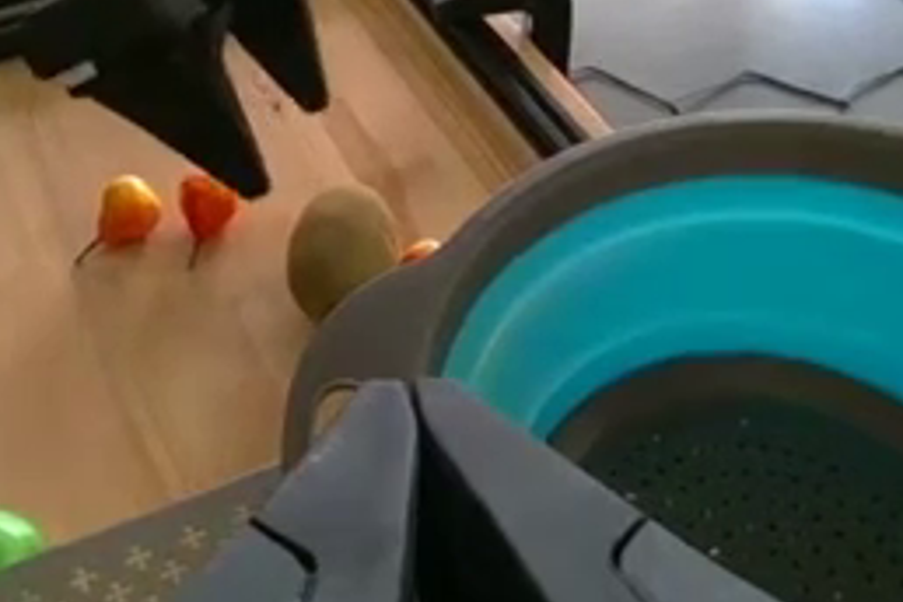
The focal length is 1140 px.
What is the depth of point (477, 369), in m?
0.286
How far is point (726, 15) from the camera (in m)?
2.069
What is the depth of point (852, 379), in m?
0.329
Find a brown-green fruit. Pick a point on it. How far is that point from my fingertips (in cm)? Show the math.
Where the fingertips would meet: pixel (426, 415), depth ~ 10.9 cm
Brown-green fruit: pixel (344, 246), depth ~ 52.0 cm
Forward = object depth - fingertip depth = 52.0 - 10.9 = 41.1 cm
Right of the fingertips ~ 0.2 cm
Down from the fingertips ~ -0.8 cm
Straight-line distance = sqrt(forward**2 + right**2 + down**2) = sqrt(41.1**2 + 0.2**2 + (-0.8)**2) = 41.1 cm
